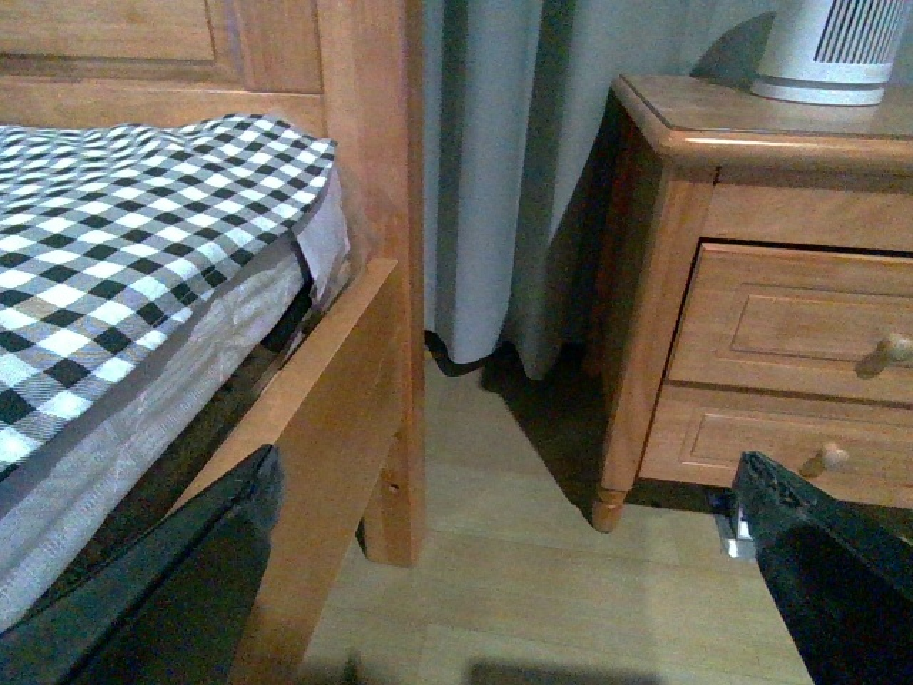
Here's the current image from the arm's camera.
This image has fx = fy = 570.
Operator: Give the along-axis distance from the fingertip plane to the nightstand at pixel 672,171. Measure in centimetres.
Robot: Roughly 37.9 centimetres ahead of the tips.
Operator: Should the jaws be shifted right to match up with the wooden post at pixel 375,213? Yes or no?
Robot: No
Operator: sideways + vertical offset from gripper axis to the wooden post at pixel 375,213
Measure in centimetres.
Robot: Go 6.9 centimetres to the left and 5.6 centimetres down.
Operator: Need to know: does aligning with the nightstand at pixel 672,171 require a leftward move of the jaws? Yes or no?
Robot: No
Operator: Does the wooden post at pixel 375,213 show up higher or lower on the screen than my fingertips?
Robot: The wooden post at pixel 375,213 is higher in the image.
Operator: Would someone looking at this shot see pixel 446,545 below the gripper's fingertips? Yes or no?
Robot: Yes.
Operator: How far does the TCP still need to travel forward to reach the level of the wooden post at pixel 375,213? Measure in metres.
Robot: The wooden post at pixel 375,213: 0.347 metres.
